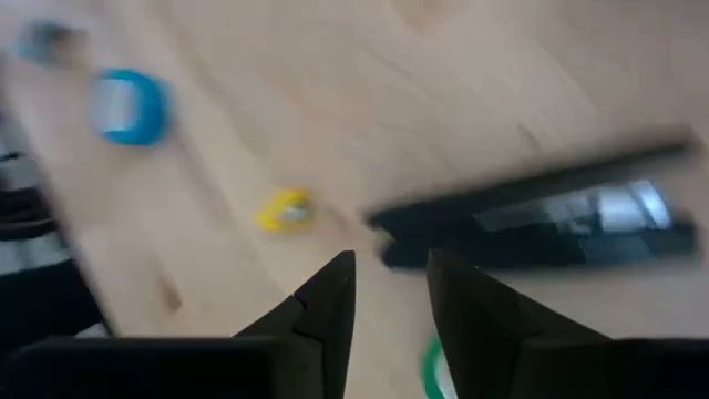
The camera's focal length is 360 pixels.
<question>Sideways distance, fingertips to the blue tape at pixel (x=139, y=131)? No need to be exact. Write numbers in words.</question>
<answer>seven inches to the left</answer>
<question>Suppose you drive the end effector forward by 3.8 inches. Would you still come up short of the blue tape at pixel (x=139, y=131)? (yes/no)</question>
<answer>yes</answer>
